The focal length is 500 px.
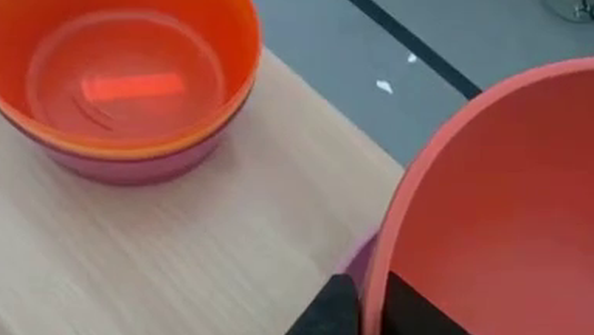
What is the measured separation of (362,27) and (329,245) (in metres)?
1.626

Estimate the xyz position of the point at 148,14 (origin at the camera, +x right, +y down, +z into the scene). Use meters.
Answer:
(-0.073, -0.074, 0.253)

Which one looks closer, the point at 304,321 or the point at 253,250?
the point at 304,321

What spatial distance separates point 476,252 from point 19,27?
206 mm

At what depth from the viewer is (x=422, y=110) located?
5.423 ft

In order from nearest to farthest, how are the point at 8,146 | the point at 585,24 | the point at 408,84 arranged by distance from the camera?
1. the point at 8,146
2. the point at 408,84
3. the point at 585,24

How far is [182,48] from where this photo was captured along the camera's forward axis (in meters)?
0.252

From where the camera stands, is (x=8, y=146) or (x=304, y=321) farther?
(x=8, y=146)

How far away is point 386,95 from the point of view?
5.416 feet

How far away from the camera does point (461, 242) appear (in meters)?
0.136

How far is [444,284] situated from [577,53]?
2.120 metres

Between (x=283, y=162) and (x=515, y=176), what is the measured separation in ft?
0.464

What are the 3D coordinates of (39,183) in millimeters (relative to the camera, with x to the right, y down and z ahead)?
(-116, 8, 228)

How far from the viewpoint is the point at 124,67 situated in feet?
0.809

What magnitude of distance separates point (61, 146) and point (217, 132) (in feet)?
0.196

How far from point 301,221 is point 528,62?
1.859 m

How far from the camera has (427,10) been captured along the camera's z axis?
1865mm

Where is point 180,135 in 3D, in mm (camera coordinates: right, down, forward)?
(-45, -12, 197)

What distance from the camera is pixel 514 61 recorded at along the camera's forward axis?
6.037 feet

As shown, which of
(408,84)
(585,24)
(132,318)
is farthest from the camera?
(585,24)

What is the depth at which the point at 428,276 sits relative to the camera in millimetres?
133

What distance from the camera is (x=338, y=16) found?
1769 mm
